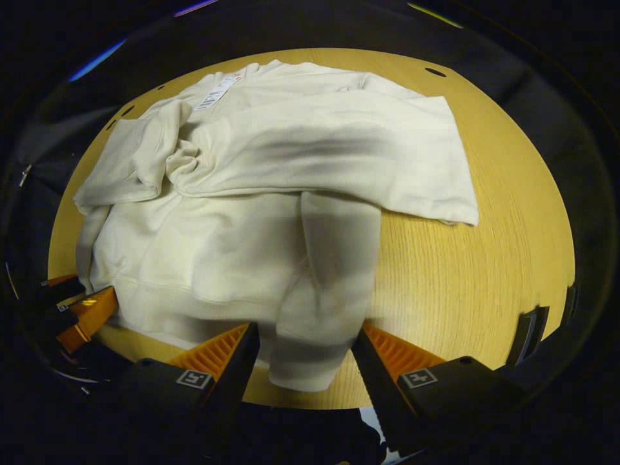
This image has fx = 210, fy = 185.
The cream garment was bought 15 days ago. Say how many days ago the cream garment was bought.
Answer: The cream garment was bought 15 days ago.
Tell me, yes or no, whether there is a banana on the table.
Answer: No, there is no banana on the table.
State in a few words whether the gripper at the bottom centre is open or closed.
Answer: It is open.
Order the point at <400, 268> and the point at <367, 365> by distance to the camera: which is closest?
Answer: point at <367, 365>
Which one is deeper in the image, the sweatshirt near <226, 245> or the long sleeve near <329, 284>?
Answer: sweatshirt
Please report the distance between the lens and the point at <365, 185>. Report lengths in millimetres.
Answer: 146
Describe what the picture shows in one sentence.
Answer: A cream long-sleeved garment lies on a light wooden table, with orange and black gripper fingers at the bottom of the view.
